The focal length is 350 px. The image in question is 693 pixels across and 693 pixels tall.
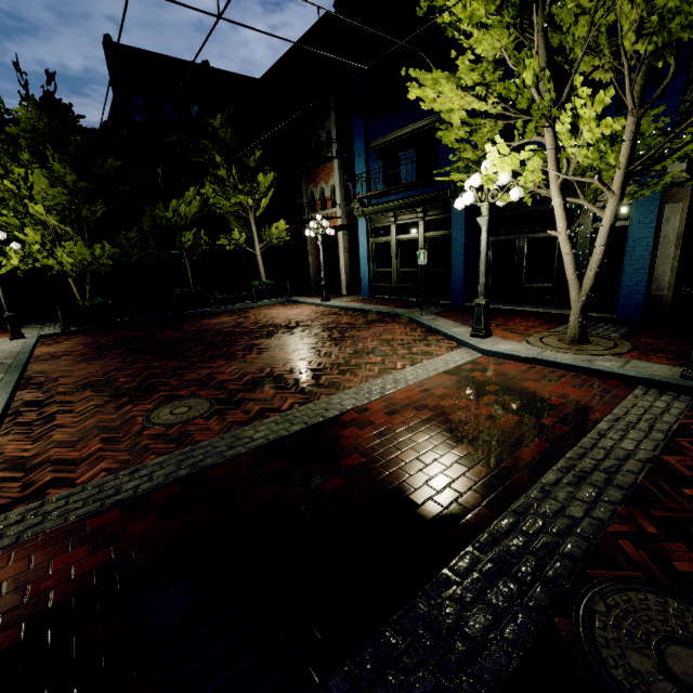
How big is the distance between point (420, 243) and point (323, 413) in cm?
1028

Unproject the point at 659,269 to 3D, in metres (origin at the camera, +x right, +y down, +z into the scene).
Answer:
(7.51, -1.86, 8.30)

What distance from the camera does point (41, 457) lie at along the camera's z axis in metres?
4.34

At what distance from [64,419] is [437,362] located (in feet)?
21.1

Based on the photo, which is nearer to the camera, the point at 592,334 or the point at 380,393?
the point at 380,393

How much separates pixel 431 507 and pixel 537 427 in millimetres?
2032

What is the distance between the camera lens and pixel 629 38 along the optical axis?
5.12 m

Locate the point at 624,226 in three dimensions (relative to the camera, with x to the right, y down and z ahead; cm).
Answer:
(683, -294, 852)

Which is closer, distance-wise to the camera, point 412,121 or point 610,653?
point 610,653

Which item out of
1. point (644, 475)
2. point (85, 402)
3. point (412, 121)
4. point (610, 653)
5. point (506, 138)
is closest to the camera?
point (610, 653)

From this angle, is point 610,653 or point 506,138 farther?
point 506,138

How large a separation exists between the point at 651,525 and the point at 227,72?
28.6 meters

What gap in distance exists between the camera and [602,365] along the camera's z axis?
5711mm

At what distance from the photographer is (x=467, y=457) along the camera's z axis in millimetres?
3738

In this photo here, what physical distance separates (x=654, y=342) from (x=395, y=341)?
517 cm

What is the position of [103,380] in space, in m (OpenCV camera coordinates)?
(-5.02, 0.70, 7.15)

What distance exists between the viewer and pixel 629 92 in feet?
18.1

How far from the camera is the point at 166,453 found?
4246 mm

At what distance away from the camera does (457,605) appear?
2.21 metres

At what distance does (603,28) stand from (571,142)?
174 centimetres

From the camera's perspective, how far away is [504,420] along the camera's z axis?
4453 mm

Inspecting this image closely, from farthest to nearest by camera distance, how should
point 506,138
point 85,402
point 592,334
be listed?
point 506,138
point 592,334
point 85,402

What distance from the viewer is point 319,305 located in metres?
15.2
